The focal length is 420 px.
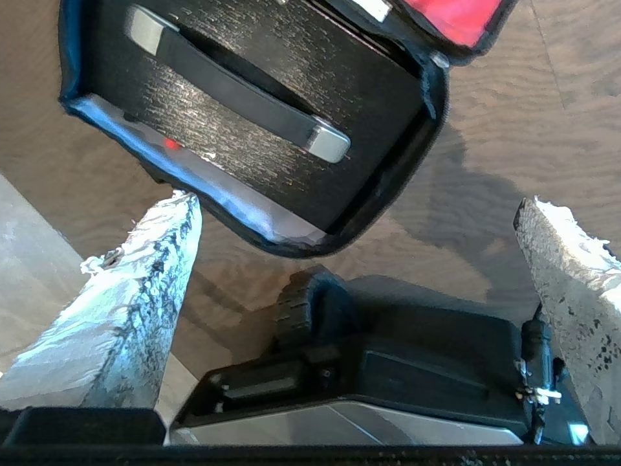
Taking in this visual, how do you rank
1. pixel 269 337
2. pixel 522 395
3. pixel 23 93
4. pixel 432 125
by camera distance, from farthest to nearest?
pixel 269 337 → pixel 23 93 → pixel 522 395 → pixel 432 125

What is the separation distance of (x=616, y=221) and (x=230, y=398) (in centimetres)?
48.9

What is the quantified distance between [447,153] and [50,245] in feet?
2.180

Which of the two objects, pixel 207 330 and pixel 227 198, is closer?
pixel 227 198

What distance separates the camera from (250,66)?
325 mm

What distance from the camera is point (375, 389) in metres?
0.366

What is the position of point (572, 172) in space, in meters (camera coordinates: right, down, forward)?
(0.293, -0.067, 0.455)

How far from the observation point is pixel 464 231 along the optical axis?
526 millimetres

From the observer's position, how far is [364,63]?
308mm

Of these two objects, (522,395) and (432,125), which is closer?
(432,125)

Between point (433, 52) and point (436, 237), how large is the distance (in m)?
0.299

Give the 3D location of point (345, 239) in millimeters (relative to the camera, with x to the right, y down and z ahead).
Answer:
(32, 6, 379)

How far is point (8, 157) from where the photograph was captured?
64.0 cm

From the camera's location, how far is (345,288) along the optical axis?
623mm

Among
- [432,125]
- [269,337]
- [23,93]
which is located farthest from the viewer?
[269,337]

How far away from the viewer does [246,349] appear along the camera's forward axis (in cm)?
76.1

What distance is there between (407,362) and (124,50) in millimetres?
371

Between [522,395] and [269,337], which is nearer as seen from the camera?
[522,395]

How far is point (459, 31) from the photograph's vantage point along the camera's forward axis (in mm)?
283

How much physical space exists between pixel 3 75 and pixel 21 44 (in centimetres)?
6.1

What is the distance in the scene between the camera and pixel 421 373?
39.3cm

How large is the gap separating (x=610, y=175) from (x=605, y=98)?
0.089 metres

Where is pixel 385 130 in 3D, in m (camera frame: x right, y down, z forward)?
(0.059, -0.081, 0.331)
